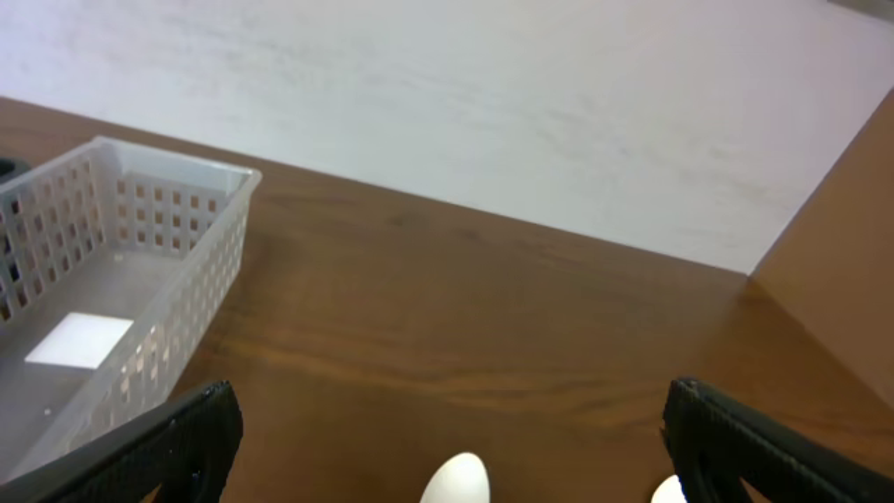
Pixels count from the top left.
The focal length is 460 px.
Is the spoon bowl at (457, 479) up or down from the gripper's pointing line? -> down
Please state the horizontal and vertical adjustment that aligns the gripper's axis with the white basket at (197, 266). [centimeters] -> left by 14.0, down by 4.4
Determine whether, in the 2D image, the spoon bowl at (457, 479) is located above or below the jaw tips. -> Below.
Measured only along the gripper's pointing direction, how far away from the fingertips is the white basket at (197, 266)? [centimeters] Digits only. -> 15.6
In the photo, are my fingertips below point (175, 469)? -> Nope.
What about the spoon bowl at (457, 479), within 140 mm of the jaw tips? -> Nope.
